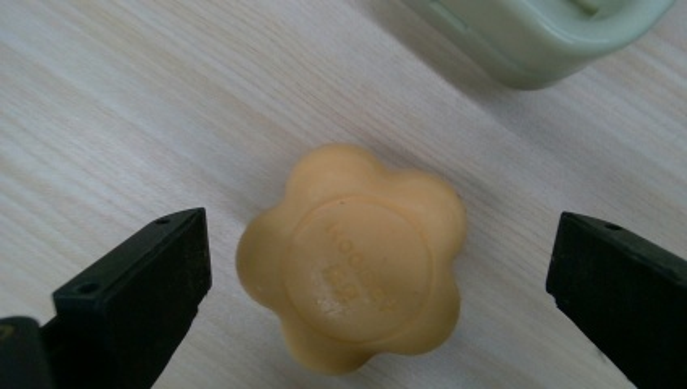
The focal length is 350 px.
- Measure the width of the flower-shaped orange soap located at column 347, row 253 from the image. I need it in inches. Round it.
- 2 inches
- please estimate depth for the flower-shaped orange soap located at column 347, row 253
[A] 2 inches
[B] 3 inches
[C] 5 inches
- [B] 3 inches
